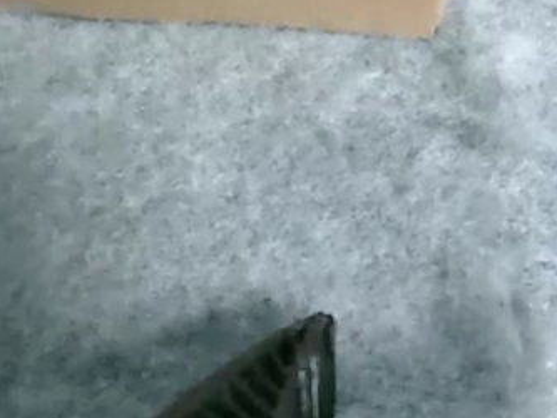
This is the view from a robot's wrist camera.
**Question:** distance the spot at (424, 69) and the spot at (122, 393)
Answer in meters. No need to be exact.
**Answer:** ~0.09 meters

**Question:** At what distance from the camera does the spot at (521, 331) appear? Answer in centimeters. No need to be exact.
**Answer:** ~14 centimeters

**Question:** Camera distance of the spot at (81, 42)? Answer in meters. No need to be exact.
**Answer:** ~0.17 meters

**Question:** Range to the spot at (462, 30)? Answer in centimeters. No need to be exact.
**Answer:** ~16 centimeters

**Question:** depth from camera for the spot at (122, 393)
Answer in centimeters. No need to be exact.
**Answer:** ~14 centimeters

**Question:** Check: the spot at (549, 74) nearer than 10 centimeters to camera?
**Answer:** nope

